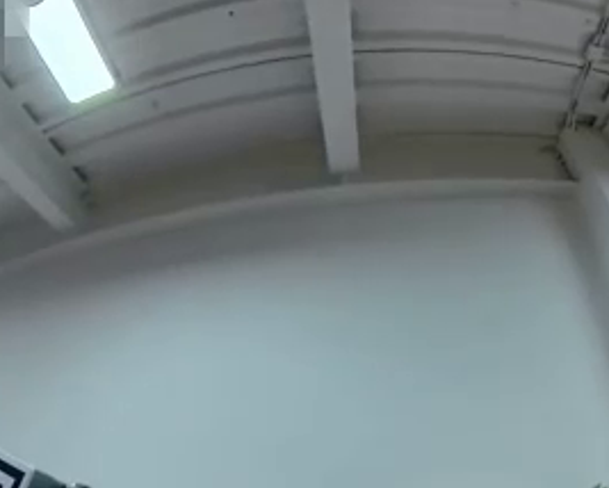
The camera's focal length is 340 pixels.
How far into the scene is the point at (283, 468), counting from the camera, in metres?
1.284 m.

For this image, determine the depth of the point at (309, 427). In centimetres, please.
137.9 cm.

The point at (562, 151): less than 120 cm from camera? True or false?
False.

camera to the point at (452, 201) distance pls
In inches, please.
82.3 in.

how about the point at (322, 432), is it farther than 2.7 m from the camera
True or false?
False.

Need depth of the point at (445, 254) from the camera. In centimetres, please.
184.6 cm.

